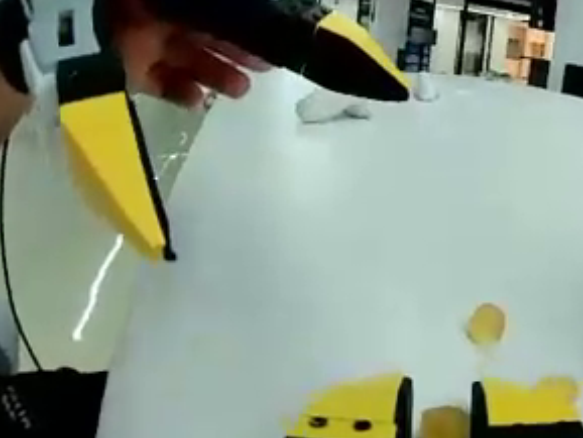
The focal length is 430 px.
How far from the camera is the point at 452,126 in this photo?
56.0cm

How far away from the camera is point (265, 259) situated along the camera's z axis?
0.219 meters

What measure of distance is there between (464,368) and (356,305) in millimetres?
55

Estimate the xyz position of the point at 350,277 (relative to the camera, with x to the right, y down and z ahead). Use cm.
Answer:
(2.7, 2.8, 19.9)

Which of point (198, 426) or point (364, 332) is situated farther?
point (364, 332)

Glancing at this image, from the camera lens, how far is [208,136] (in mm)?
484

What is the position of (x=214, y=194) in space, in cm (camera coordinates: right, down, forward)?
(-5.6, -1.6, 30.6)

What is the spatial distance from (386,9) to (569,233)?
21.993ft

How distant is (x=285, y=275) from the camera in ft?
0.669

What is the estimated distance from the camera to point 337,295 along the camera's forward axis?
0.186m

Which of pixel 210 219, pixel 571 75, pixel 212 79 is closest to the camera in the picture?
pixel 212 79

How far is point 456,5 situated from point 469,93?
504.2 centimetres

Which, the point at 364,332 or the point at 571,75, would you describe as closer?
the point at 364,332

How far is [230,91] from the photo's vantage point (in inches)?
9.21

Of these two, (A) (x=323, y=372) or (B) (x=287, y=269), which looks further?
(B) (x=287, y=269)

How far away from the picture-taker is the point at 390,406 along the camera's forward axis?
0.091m

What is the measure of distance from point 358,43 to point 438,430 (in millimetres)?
142

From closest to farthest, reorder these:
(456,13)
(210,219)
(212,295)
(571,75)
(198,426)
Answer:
(198,426) < (212,295) < (210,219) < (571,75) < (456,13)

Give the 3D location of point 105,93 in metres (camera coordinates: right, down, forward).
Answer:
(-0.054, -0.031, 0.107)

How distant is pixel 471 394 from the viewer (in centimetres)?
12.3

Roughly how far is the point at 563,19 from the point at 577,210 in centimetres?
331.8

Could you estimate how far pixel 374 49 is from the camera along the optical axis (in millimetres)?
160

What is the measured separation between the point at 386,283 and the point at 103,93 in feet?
0.470
